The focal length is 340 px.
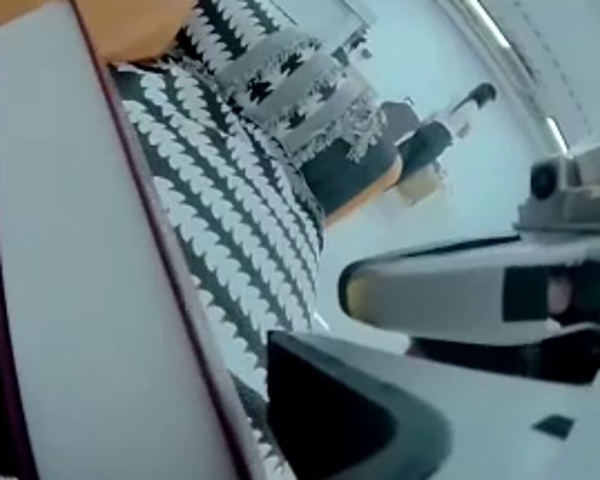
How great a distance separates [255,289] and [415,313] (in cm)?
22.8

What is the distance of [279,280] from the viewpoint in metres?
0.398

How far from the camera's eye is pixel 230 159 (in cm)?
42.9

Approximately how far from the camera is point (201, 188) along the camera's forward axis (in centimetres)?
34.2

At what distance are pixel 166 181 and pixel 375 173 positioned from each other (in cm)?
39.0

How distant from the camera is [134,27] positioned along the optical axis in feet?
0.952

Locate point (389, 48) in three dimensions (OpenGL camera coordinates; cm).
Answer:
(151.3, 272.8, -484.1)

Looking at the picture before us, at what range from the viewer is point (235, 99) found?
0.514 meters

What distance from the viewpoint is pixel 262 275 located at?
36.7 cm

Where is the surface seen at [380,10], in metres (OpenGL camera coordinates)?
(1.420, 3.185, -4.518)

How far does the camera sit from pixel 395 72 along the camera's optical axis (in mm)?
5052

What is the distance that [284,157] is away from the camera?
0.556 m

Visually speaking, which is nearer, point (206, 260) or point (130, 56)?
point (206, 260)

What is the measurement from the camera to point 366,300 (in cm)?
13.9

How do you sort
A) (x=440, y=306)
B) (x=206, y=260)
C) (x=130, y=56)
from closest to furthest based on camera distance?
(x=440, y=306)
(x=206, y=260)
(x=130, y=56)

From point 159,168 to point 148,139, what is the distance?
3.9cm

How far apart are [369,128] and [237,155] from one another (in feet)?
0.754

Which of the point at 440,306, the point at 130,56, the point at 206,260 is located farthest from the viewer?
the point at 130,56

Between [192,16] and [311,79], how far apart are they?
0.700 ft

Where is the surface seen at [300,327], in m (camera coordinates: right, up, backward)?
(0.003, -0.099, -0.407)

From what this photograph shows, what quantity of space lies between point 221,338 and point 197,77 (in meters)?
0.405
